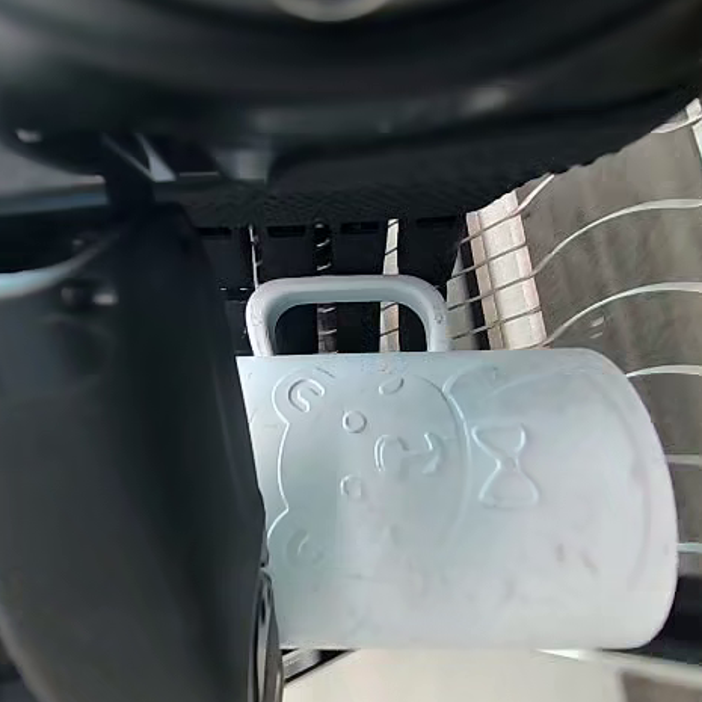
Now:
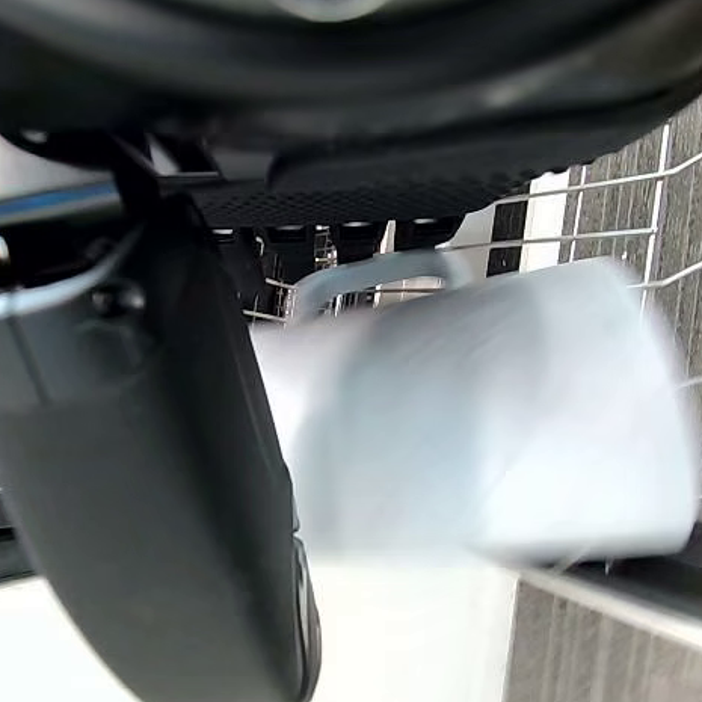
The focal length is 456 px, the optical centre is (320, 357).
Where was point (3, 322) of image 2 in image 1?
on the gripper
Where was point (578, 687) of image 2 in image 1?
out of view
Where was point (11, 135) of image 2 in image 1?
on the gripper
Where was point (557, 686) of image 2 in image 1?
out of view
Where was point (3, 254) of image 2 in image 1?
on the gripper
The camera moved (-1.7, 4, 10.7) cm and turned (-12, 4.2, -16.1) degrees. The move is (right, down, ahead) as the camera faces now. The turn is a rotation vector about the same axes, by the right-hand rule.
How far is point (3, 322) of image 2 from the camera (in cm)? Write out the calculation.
In image 1: it moves with the camera, so can't triangulate
Depth ≈ 3.7 cm
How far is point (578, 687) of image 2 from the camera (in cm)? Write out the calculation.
In image 1: out of view, so can't triangulate
Depth ≈ 53.3 cm
